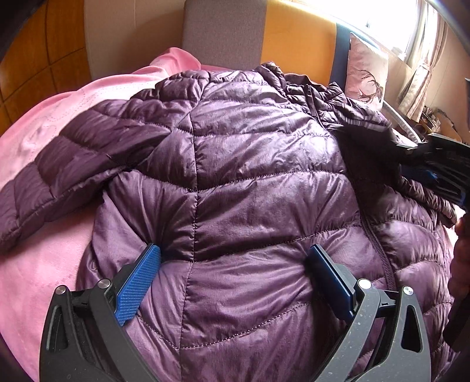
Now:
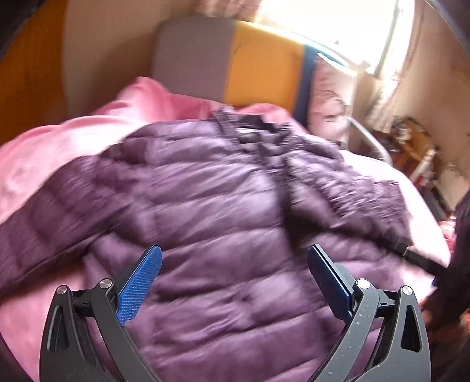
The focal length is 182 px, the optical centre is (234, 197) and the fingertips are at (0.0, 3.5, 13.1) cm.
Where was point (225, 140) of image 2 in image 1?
[274, 89]
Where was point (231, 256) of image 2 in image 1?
[299, 198]
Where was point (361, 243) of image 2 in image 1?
[418, 208]
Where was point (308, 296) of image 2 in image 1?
[385, 256]
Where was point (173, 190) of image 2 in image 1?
[220, 123]
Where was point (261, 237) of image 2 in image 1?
[329, 180]
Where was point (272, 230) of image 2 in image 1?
[339, 175]
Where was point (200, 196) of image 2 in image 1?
[253, 132]
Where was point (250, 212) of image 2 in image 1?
[314, 152]
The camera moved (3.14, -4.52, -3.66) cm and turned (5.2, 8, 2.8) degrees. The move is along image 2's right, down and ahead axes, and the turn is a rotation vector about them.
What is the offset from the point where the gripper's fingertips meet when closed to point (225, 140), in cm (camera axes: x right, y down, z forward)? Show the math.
Same point in image 1: (274, 89)
Lens distortion: too large to triangulate
Depth by eye ≈ 27.6 cm
Right of the camera ≈ -1.5 cm
Down from the camera ≈ -8.9 cm
From the fingertips = (right, down, depth) - fingertips = (-1.5, -8.9, 27.6) - (0.0, 3.5, 13.1) = (-1.5, -12.4, 14.5) cm
If I closed now, would that point be between the fingertips? no
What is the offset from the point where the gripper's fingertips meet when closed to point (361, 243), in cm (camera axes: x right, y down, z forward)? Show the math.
Same point in image 1: (418, 208)
Lens distortion: too large to triangulate
Depth by eye ≈ 19.3 cm
Right of the camera ≈ 16.8 cm
Down from the camera ≈ 6.2 cm
From the fingertips = (right, down, depth) - fingertips = (16.8, 6.2, 19.3) - (0.0, 3.5, 13.1) = (16.8, 2.7, 6.2) cm
If I closed now, would that point be between the fingertips? no
